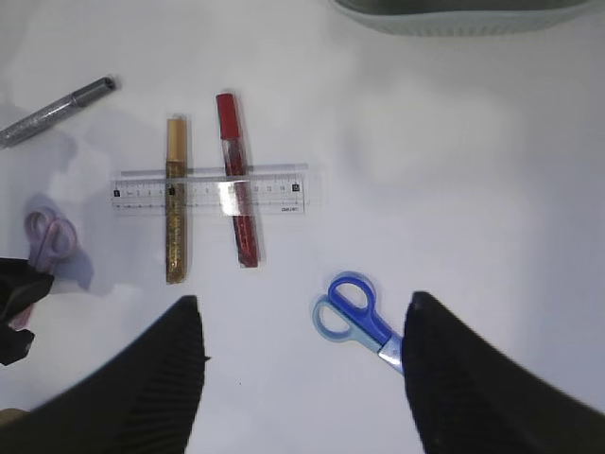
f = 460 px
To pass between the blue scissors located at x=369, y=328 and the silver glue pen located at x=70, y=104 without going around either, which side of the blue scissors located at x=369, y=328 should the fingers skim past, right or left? Left
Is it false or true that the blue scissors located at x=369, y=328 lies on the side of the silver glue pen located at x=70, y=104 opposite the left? True
